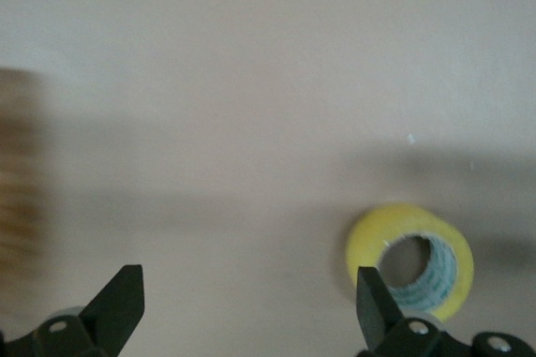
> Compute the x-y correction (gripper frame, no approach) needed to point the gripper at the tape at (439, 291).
The gripper should go 0.159 meters to the right and 0.078 meters down.
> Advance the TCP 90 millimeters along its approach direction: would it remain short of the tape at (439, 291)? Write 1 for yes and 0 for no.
1
